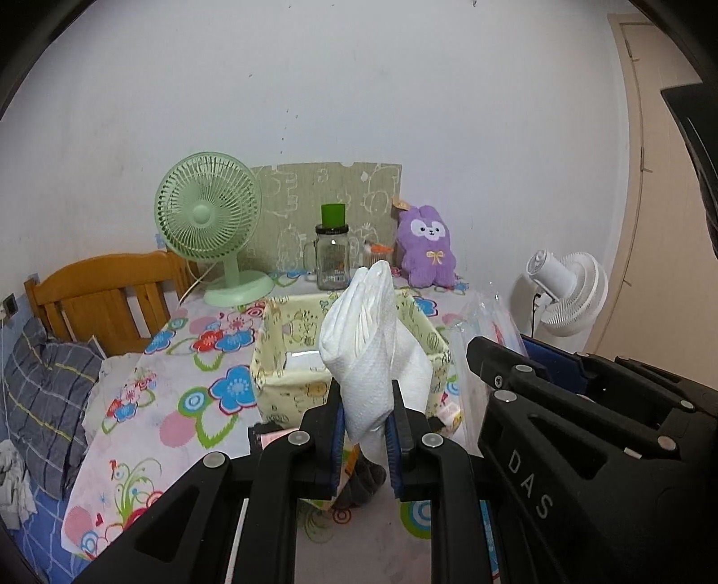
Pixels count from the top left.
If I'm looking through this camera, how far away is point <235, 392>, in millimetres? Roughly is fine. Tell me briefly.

336 mm, roughly.

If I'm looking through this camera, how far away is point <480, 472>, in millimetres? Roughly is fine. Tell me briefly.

62 mm, roughly.

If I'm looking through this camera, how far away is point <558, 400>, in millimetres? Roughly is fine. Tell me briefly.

64 mm, roughly.

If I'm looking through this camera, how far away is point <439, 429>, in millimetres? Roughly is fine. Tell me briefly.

238 mm, roughly.

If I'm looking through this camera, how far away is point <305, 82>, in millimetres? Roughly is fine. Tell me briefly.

485 mm, roughly.

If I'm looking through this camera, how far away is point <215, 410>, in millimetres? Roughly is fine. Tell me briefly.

304 mm, roughly.

